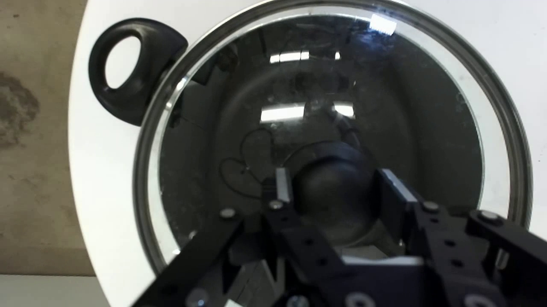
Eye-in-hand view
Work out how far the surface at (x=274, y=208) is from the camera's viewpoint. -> Approximately 12.3 cm.
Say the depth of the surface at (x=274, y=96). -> Approximately 21.1 cm.
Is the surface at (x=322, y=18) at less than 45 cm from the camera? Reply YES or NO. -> YES.
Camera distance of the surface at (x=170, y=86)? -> Approximately 20.7 cm.
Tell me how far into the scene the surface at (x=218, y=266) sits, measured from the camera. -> Approximately 9.4 cm.
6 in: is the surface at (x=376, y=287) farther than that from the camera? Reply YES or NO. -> NO.
